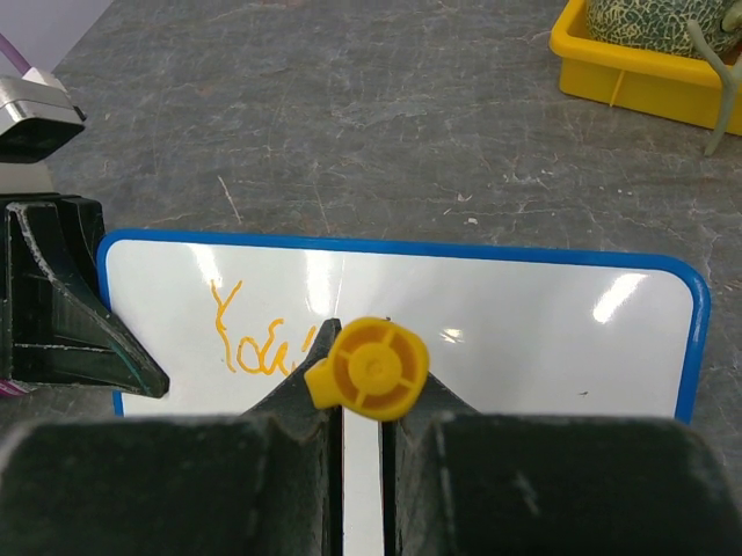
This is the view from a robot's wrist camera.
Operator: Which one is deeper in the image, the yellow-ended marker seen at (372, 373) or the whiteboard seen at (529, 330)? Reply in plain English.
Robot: From the camera's viewpoint, the farther of the whiteboard seen at (529, 330) and the yellow-ended marker seen at (372, 373) is the whiteboard.
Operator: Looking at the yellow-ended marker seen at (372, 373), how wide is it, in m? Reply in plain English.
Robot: For the yellow-ended marker seen at (372, 373), the width is 0.018 m.
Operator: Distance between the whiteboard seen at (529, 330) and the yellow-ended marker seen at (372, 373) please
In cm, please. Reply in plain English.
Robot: Taking depth into account, the whiteboard seen at (529, 330) and the yellow-ended marker seen at (372, 373) are 14.1 cm apart.
